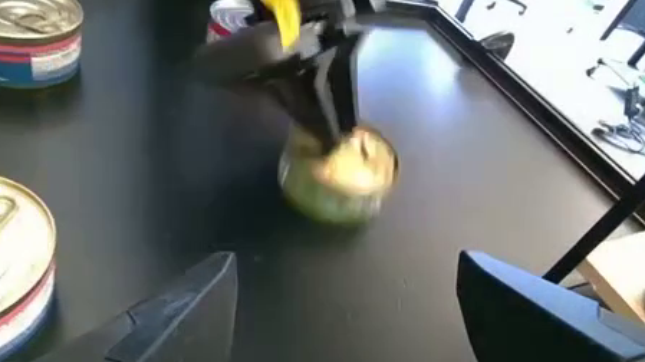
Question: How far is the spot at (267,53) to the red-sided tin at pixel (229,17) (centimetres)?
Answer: Around 21.5 cm, point to point.

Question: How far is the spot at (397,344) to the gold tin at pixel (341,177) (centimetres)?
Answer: Around 10.9 cm, point to point.

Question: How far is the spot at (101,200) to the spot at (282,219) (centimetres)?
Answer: Around 11.5 cm, point to point.

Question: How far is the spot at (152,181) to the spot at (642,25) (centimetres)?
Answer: Around 369.7 cm, point to point.

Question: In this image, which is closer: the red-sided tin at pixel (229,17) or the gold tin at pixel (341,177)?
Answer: The gold tin sits closer.

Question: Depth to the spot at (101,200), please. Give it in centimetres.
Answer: I'd estimate 28.0 cm.

